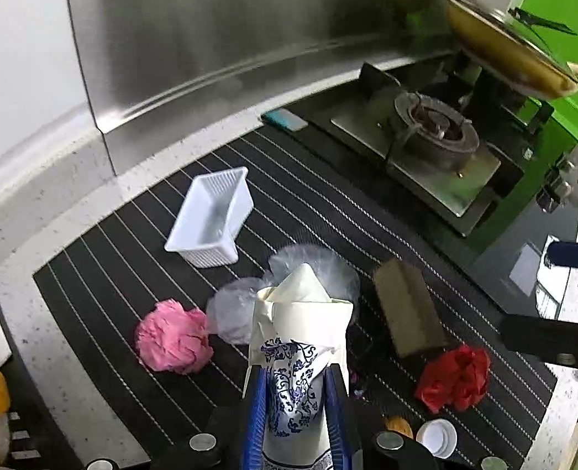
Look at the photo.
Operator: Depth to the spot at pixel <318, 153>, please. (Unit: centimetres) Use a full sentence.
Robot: From the lens, the spot at pixel <318, 153> is about 36.7 centimetres away.
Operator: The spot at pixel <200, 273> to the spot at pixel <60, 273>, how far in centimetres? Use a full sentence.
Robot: Between the spot at pixel <200, 273> and the spot at pixel <60, 273>, the distance is 13.2 centimetres.
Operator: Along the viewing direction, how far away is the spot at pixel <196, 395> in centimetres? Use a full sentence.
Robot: From the lens, the spot at pixel <196, 395> is about 21.1 centimetres away.
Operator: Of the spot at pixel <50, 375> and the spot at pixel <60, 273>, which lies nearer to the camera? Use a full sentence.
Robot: Looking at the spot at pixel <50, 375> and the spot at pixel <60, 273>, the camera sits closer to the spot at pixel <50, 375>.
